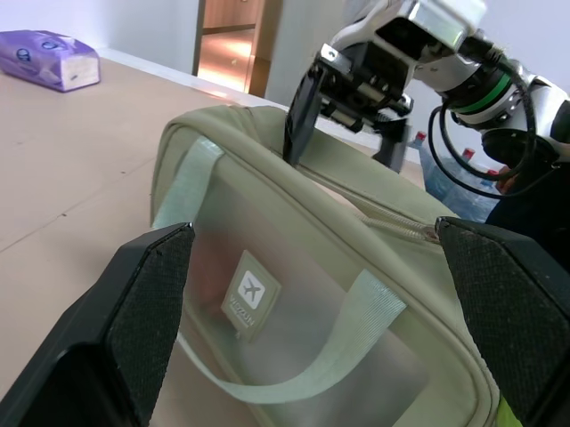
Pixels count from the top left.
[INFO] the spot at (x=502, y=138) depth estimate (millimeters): 337
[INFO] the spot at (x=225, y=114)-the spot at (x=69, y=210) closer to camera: spot at (x=225, y=114)
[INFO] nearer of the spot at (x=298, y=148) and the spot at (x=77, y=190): spot at (x=298, y=148)
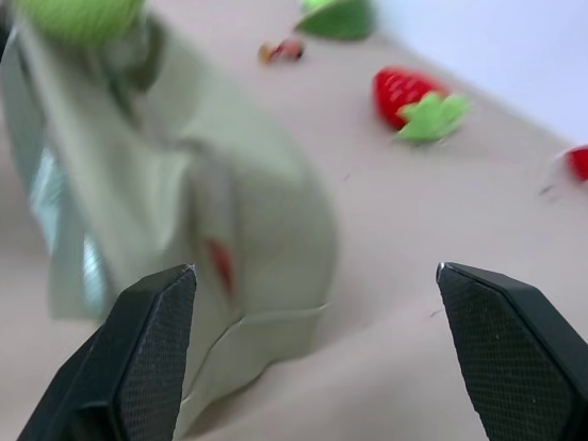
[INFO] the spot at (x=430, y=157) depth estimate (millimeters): 447
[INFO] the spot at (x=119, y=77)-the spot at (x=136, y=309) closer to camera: spot at (x=136, y=309)
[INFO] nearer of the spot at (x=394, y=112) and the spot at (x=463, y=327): spot at (x=463, y=327)
